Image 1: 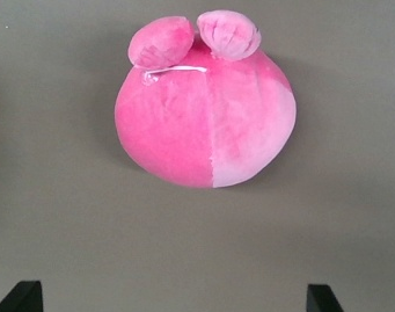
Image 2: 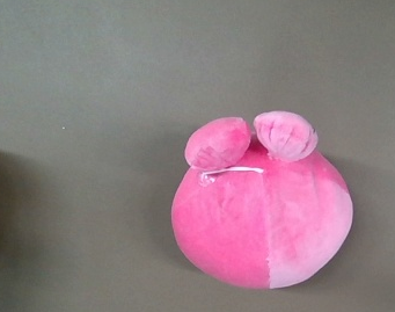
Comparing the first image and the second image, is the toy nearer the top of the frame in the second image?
no
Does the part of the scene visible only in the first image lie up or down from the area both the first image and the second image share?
down
